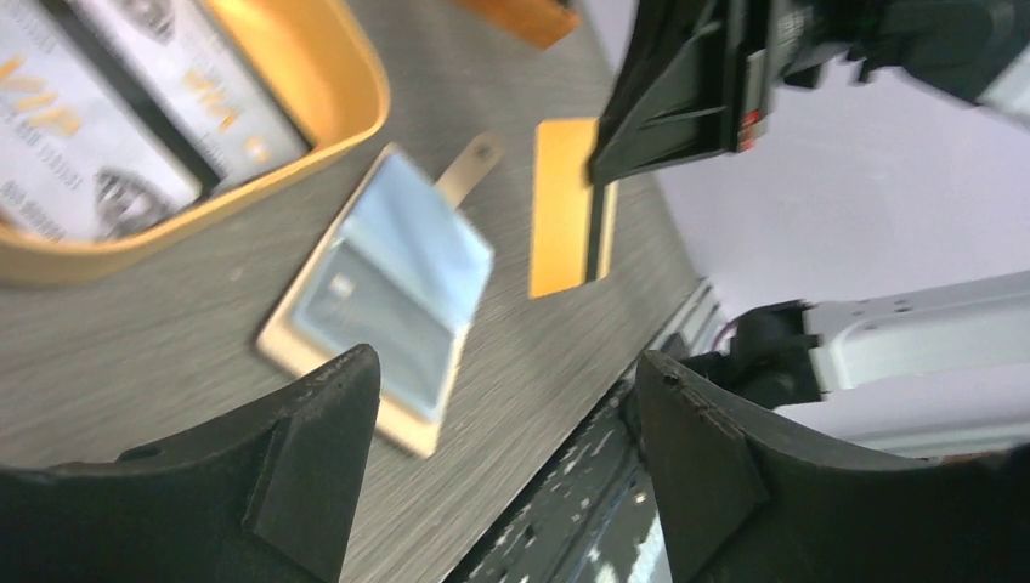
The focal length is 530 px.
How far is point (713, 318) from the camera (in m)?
0.742
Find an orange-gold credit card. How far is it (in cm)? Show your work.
Position in the image: (573, 205)
Opposite edges: (570, 289), (578, 117)
Span in the image = sqrt((578 - 570)^2 + (289 - 117)^2) = 172 px
True span ≈ 8.4 cm
Depth = focal length * true span / span in the image = 530 * 8.4 / 172 = 25.9 cm
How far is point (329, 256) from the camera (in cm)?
25.8
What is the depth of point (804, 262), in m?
0.702
